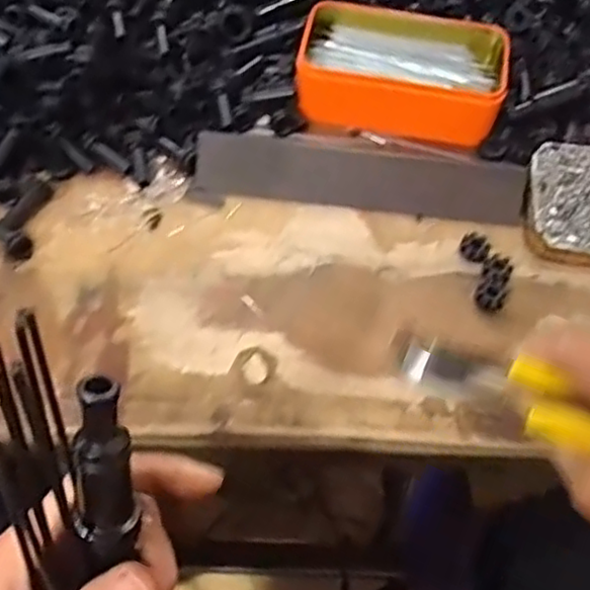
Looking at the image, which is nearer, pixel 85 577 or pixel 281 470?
pixel 85 577

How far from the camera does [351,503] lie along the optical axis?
1.030m

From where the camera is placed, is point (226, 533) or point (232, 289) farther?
point (226, 533)

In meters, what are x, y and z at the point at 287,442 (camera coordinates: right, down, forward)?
(-0.004, 0.082, 0.385)

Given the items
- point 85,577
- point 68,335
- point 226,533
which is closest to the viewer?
point 85,577

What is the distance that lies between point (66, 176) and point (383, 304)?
0.228 metres

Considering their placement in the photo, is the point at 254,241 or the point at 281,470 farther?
the point at 281,470

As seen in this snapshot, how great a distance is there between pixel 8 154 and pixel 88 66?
79mm

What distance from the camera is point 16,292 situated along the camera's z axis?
0.424 meters

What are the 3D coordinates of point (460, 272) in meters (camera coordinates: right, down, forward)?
(0.106, -0.014, 0.436)

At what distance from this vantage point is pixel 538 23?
504 millimetres

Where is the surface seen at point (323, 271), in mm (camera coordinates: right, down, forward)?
(18, -15, 437)

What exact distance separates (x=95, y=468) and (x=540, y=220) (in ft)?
1.041

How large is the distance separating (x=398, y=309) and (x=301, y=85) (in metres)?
0.176

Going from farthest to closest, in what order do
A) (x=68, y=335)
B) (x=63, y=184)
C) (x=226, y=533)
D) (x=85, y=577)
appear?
(x=226, y=533)
(x=63, y=184)
(x=68, y=335)
(x=85, y=577)

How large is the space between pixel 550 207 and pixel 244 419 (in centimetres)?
23.3

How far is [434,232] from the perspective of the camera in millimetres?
452

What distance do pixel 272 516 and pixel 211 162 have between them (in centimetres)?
70.8

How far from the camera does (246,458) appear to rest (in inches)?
40.89

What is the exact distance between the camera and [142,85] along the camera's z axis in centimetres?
48.9

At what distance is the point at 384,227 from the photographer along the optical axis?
0.453m

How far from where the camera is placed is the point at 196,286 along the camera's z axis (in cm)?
43.1

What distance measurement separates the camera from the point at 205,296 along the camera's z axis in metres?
0.429
